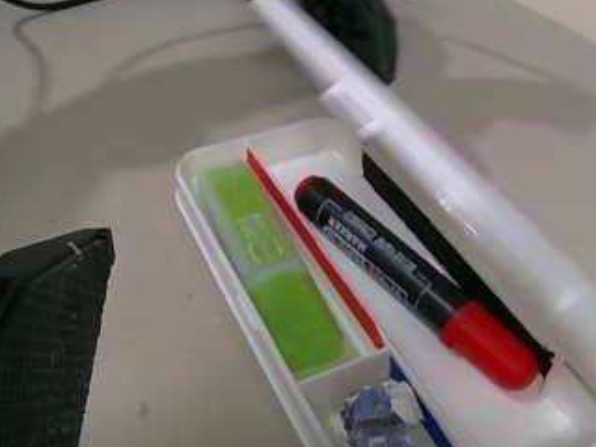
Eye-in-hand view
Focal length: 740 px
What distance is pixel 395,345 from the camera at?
10.5 inches.

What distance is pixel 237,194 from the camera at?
12.4 inches.

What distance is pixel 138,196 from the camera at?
13.6 inches.

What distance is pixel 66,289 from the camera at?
3.4 inches.

